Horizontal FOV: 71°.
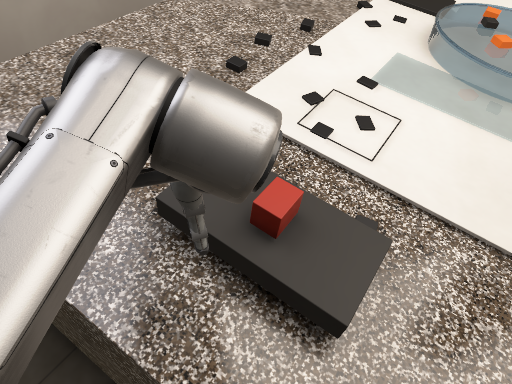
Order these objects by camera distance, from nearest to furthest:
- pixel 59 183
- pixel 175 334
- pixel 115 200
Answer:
pixel 59 183
pixel 115 200
pixel 175 334

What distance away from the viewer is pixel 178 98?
219 mm

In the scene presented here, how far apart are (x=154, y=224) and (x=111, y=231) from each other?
0.244 ft

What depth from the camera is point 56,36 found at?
1899 mm

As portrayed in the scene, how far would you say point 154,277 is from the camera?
0.594m

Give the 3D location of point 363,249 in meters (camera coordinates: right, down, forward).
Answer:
(0.172, 0.092, 0.578)

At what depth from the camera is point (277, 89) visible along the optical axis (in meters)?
0.962

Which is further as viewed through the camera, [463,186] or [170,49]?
[170,49]

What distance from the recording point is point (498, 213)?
0.752m

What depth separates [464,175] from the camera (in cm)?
81.8

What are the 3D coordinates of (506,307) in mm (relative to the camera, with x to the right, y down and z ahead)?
(436, 201, 628)

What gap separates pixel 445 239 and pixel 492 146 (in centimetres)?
35.4

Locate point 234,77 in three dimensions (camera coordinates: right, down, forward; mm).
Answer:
(-60, -319, 1005)

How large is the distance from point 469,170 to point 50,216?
888 mm

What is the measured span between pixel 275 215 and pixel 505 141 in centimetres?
73.8

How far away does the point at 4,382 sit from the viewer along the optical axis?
0.147 m

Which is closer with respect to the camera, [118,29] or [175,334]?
[175,334]

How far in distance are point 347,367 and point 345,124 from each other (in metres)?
0.565

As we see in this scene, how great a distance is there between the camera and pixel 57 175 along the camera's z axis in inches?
7.03

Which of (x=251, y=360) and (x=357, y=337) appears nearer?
(x=251, y=360)

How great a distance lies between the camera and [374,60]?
1.124m

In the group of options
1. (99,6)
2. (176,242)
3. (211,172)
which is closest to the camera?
(211,172)

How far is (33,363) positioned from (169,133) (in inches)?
49.45
